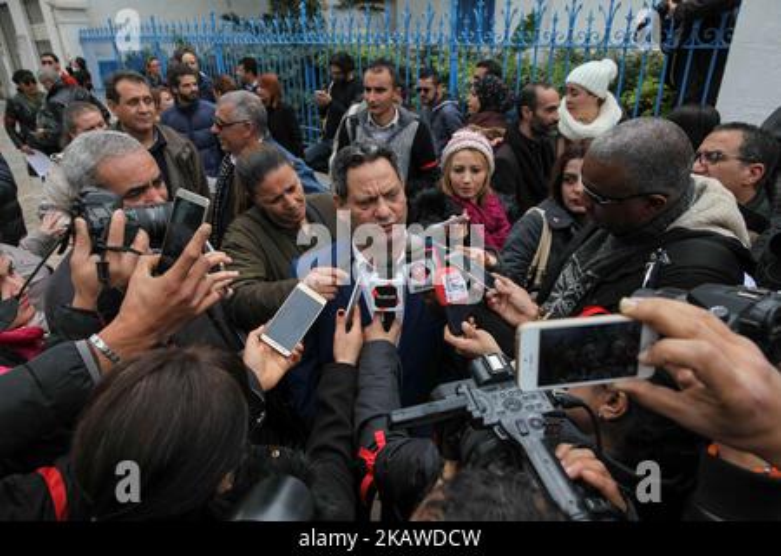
Need the smartphone near 582,351's length.
It's about 5.4 inches long.

Give me the width of the smartphone near 582,351, please.
Roughly 2.6 inches.

which one is more distant the black smartphone near 181,226 or the smartphone near 582,351
The black smartphone sits farther back.

Could you tell me how far apart the eyeglasses near 611,198 and the smartphone near 582,351 really are?
Approximately 13.5 inches.

Give me the range from the camera to the eyeglasses near 611,198.
Approximately 34.8 inches.

